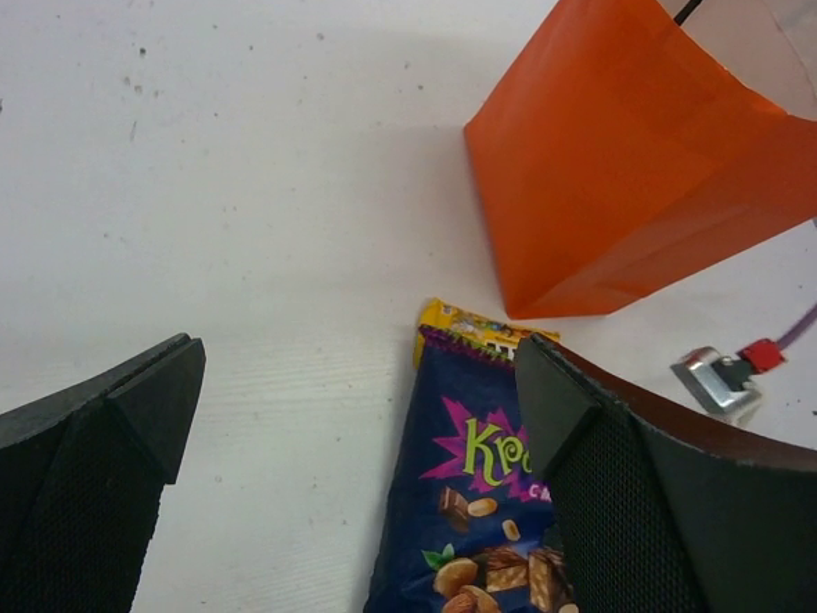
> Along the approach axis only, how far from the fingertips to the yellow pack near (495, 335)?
18.4 centimetres
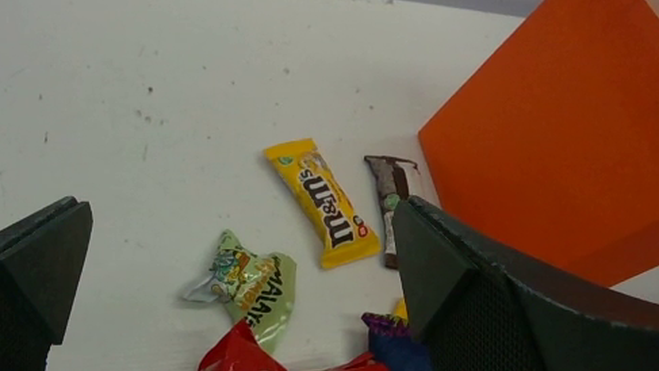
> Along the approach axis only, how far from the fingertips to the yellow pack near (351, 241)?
17.9 centimetres
